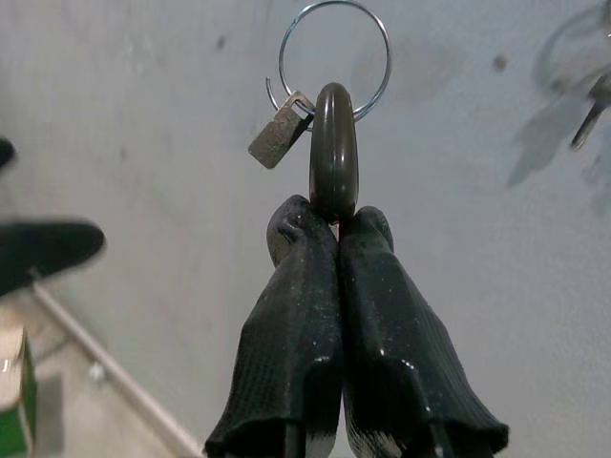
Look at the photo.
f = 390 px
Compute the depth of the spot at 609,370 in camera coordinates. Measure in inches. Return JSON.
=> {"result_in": 10.1}
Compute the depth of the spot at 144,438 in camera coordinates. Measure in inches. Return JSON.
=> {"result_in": 34.1}
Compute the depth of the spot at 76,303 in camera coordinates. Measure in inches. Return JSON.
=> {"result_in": 35.5}
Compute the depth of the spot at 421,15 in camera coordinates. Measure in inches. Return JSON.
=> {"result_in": 9.8}
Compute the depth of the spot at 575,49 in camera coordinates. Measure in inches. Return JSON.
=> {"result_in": 8.2}
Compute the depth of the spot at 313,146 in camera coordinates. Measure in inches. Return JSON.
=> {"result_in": 3.7}
